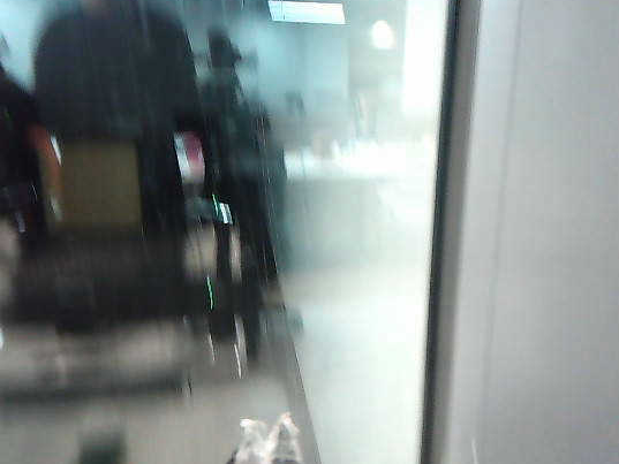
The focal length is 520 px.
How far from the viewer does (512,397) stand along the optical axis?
536mm

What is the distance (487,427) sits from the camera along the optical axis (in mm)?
543

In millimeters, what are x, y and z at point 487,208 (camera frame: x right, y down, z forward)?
(165, -21, 485)

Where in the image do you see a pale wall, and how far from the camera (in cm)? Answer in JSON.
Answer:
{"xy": [578, 233], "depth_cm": 49.8}

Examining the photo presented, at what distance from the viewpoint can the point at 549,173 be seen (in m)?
0.481

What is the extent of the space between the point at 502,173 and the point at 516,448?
11.50 inches

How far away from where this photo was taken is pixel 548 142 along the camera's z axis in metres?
0.474

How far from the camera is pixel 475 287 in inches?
19.82

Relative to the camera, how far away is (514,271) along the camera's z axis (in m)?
0.503

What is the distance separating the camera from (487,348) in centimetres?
52.0

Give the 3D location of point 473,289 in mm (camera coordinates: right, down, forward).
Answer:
(158, 55, 504)

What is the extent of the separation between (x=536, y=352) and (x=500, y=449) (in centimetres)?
11.2

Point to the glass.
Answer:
(174, 176)

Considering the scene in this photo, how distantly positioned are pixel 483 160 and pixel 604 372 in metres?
0.261

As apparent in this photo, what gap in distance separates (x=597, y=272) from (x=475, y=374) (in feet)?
0.511

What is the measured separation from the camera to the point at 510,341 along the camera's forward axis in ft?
1.708
